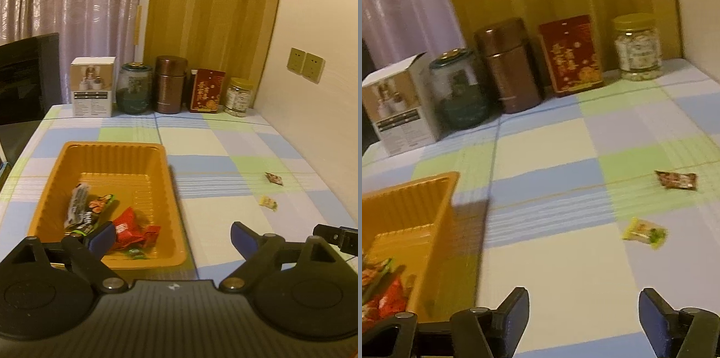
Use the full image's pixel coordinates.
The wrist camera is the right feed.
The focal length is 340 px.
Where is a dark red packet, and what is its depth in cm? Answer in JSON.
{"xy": [676, 179], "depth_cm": 41.4}
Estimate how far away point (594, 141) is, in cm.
54.4
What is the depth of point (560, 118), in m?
0.63
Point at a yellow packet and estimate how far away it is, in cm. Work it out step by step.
Location: (644, 232)
Opposite edges: (626, 227), (665, 239)
Apparent span = sqrt((665 - 626)^2 + (239 - 227)^2) = 41 px
Physical span: about 4.7 cm
Distance = focal length * physical span / apparent span = 340 * 4.7 / 41 = 39.0 cm
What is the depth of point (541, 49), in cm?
68.4
